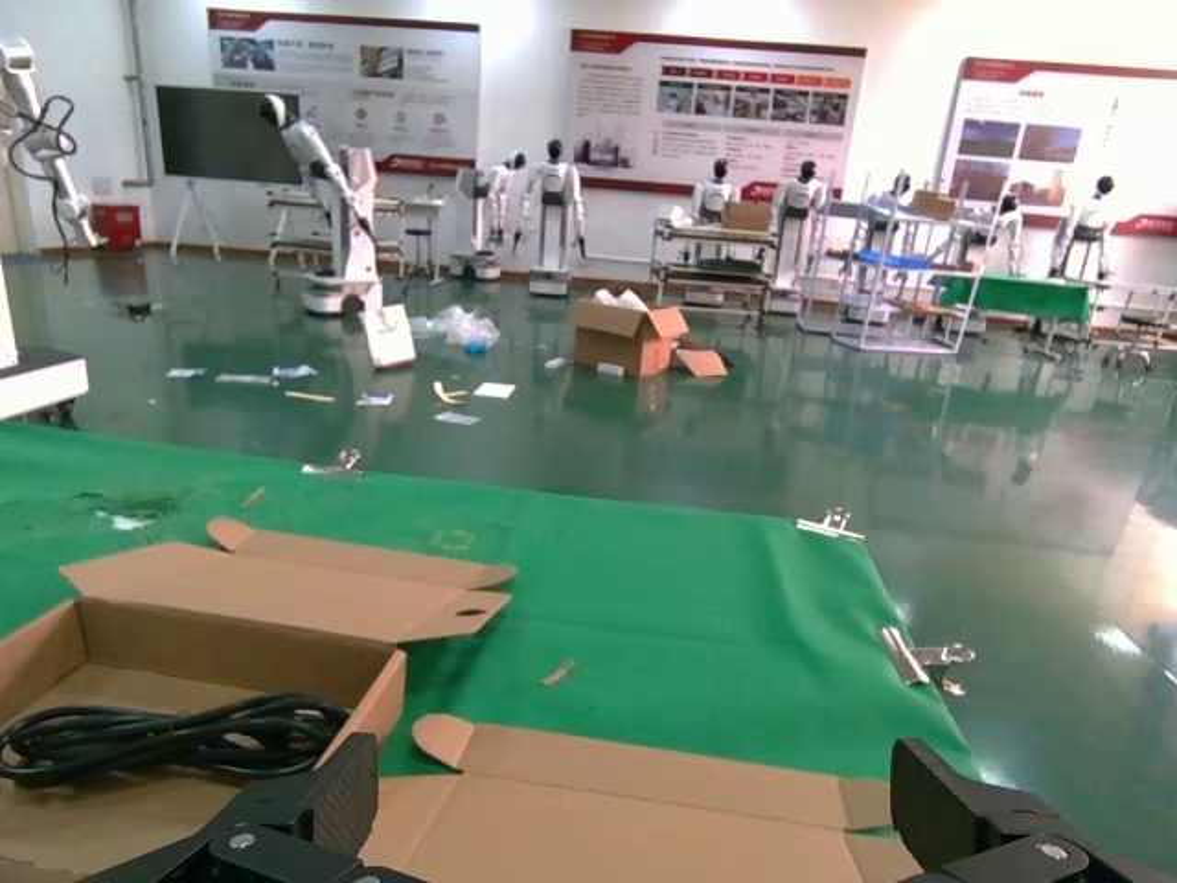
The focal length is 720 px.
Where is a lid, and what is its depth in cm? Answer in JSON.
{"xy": [291, 580], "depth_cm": 61.1}
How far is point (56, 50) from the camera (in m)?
6.122
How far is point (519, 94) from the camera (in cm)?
648.0
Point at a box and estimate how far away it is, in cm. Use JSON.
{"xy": [177, 626], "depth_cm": 49.9}
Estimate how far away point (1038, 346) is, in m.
6.467
